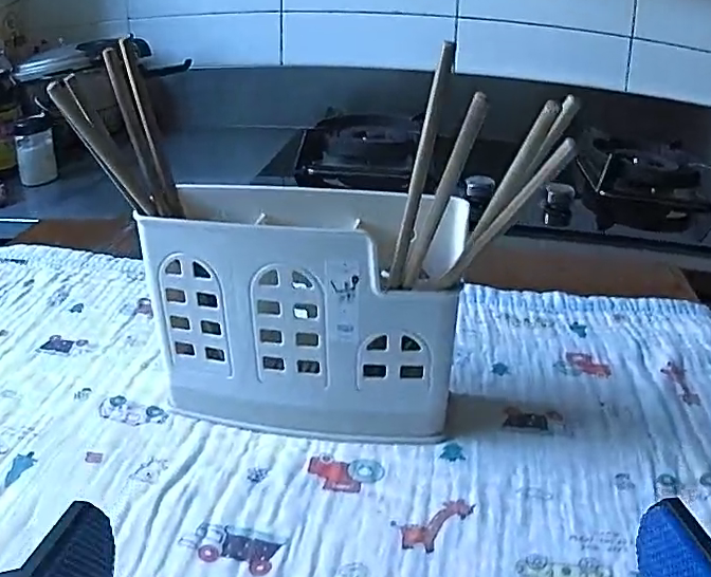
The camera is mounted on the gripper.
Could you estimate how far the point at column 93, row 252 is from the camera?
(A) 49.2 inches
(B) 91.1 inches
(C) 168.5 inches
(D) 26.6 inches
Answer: D
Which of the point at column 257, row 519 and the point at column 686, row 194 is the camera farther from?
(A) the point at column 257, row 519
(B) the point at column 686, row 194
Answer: B
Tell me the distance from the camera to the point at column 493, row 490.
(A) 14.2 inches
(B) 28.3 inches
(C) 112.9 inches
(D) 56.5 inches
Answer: A
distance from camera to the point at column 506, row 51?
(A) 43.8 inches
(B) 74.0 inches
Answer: A
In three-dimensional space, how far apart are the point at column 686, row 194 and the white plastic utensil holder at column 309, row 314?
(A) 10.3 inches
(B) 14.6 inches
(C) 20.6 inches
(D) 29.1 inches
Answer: D
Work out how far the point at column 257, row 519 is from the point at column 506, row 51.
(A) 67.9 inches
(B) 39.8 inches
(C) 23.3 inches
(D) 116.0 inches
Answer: B
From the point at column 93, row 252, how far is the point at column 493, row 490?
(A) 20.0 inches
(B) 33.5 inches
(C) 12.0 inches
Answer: A
